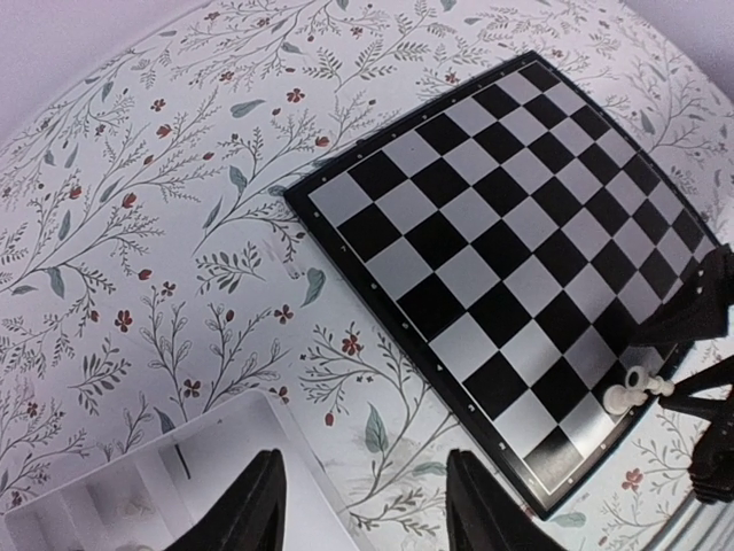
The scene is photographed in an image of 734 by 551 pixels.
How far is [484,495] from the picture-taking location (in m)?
0.068

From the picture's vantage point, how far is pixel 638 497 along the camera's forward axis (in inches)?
8.04

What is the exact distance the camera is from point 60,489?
21.1 cm

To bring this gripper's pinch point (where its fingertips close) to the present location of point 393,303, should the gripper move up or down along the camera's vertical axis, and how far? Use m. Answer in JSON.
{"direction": "up", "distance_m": 0.031}

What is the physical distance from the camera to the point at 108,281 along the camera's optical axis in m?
0.269

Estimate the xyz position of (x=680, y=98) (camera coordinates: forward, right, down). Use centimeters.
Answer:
(32.4, 37.2, -20.2)

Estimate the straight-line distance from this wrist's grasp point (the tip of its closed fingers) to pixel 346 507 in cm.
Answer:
15.7

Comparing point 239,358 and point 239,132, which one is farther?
point 239,132

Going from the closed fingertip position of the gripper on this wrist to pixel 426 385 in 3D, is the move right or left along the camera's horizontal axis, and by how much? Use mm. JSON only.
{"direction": "right", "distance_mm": 39}

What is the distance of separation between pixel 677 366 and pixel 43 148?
63.3 cm

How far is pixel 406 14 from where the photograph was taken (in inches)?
14.05

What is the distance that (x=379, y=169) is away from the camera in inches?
10.72

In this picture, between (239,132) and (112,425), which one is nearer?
(112,425)

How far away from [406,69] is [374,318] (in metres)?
0.231

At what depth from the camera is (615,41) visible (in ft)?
1.151

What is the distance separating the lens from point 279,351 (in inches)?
9.82

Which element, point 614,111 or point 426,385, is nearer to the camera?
point 426,385

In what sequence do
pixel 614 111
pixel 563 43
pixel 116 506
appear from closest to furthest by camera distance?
pixel 116 506
pixel 614 111
pixel 563 43

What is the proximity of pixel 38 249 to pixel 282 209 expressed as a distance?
24.9cm

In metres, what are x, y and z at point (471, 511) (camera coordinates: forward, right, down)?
(0.068, 0.022, 0.050)

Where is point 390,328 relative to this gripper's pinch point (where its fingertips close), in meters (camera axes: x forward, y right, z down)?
(0.143, 0.016, -0.016)

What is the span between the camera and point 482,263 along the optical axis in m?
0.248

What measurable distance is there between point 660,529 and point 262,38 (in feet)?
1.881

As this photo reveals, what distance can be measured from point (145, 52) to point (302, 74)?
213 mm

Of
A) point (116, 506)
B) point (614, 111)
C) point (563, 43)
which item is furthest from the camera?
point (563, 43)

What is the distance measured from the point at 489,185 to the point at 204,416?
0.252 metres

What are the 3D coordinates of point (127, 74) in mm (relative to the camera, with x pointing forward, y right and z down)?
(347, -266, -221)
